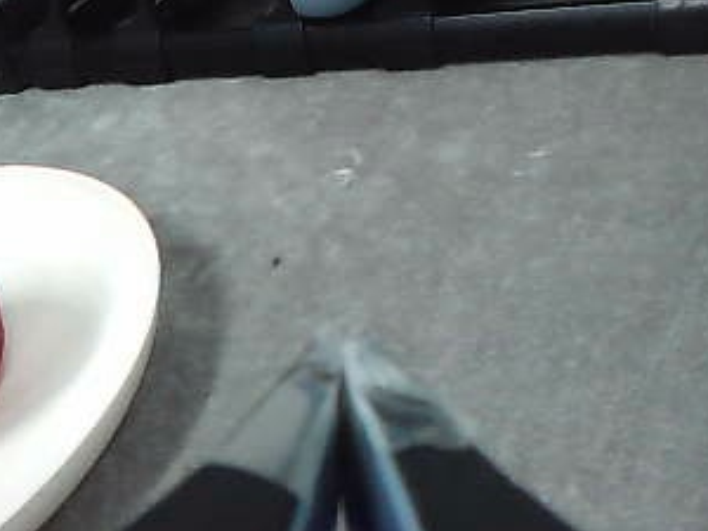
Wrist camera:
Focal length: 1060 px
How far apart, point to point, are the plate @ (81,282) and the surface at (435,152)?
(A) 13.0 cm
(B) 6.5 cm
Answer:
A
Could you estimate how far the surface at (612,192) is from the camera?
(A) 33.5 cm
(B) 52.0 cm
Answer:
A
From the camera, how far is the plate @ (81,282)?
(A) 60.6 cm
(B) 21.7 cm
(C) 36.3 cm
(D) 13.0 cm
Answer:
C
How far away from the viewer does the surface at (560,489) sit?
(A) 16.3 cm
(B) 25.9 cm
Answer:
B
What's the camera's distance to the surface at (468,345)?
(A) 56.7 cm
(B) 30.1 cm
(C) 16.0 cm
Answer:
B
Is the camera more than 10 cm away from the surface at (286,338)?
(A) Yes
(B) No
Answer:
A
